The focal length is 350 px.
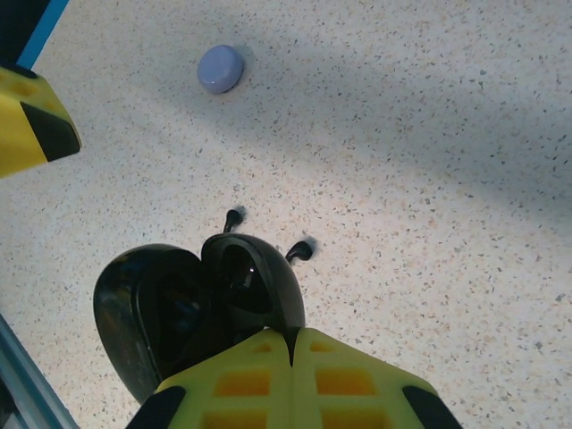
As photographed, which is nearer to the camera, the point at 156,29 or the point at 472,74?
the point at 472,74

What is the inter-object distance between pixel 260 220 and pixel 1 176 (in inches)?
7.19

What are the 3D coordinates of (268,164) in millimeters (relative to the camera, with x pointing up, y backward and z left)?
(48, -319, 17)

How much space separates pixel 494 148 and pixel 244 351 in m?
0.24

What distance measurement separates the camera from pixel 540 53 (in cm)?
24.6

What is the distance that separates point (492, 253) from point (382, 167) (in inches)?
3.90

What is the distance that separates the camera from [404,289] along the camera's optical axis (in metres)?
0.25

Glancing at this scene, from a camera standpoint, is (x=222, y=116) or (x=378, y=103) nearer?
(x=378, y=103)

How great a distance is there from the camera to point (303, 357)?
0.07 metres

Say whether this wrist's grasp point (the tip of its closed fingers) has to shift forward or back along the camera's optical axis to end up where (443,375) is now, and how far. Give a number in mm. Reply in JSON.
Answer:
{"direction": "forward", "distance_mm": 134}

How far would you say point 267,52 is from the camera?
1.146 ft

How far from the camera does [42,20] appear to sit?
57.6 centimetres

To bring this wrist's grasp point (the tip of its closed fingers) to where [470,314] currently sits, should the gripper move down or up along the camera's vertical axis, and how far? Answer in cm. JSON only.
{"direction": "down", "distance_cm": 2.9}

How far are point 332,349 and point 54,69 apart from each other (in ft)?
2.01

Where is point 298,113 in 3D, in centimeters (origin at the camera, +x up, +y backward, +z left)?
(9.4, -31.7, -1.1)

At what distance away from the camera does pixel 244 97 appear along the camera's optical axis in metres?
0.35

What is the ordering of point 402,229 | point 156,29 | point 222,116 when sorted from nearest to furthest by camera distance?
point 402,229 < point 222,116 < point 156,29

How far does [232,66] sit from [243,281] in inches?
12.07

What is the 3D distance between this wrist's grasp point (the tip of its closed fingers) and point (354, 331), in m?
0.18

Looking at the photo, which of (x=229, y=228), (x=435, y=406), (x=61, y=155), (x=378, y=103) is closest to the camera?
(x=435, y=406)

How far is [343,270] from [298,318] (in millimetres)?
186

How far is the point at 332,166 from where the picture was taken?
0.29m

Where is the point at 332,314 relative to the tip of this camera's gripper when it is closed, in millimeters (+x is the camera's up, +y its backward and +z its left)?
(-38, -172, -32)

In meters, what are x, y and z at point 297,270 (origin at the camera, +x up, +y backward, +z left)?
(-0.042, -0.285, -0.008)

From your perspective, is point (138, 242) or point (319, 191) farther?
point (138, 242)

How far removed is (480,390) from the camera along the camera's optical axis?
0.22 meters

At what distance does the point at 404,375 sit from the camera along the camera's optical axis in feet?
0.22
